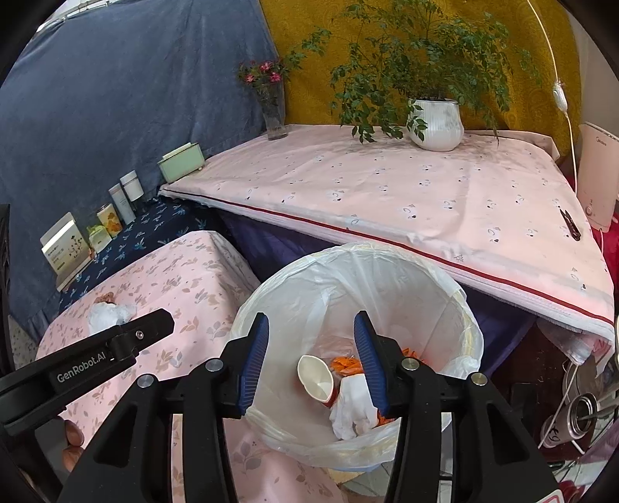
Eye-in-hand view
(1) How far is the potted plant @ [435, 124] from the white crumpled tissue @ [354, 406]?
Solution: 61.2cm
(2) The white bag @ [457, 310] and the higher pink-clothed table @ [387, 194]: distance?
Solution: 22.8cm
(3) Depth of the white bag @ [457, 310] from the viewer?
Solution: 20.9cm
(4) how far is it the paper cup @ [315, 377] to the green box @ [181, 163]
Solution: 91.4cm
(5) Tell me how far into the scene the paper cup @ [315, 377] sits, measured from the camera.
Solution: 33.6cm
